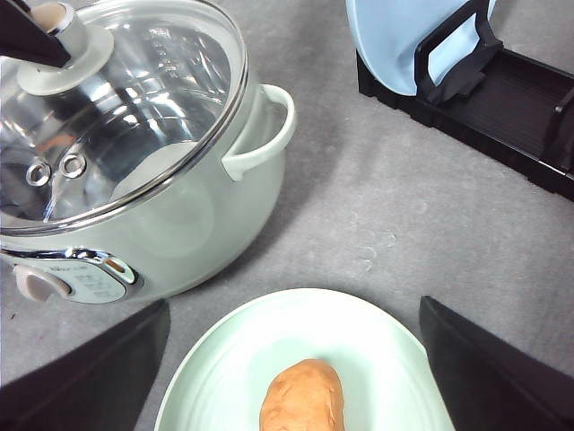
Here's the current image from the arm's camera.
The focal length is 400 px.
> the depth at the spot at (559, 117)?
around 29.9 cm
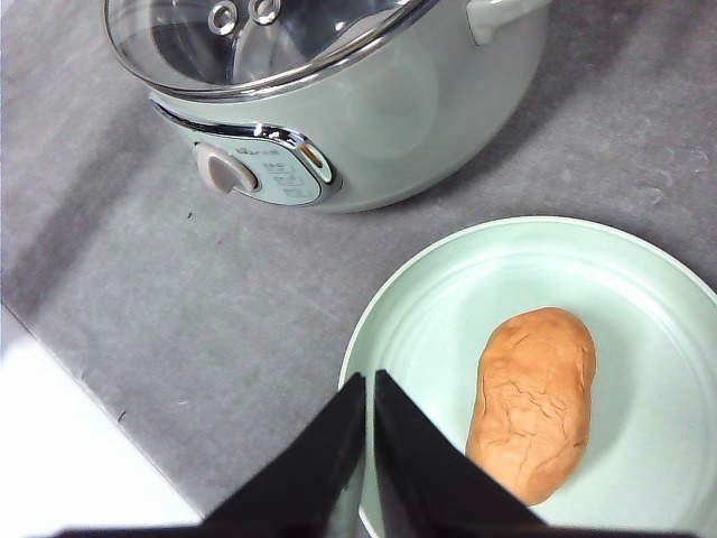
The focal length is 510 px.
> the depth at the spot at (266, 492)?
around 7.4 cm
